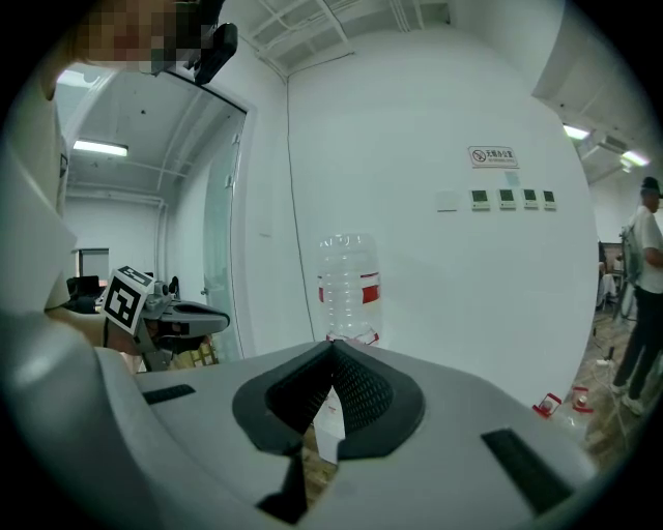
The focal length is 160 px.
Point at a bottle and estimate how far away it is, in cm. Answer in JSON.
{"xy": [350, 282], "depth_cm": 52.6}
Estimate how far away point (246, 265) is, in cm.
83.7
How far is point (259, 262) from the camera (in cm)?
91.1
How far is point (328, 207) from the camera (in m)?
0.814
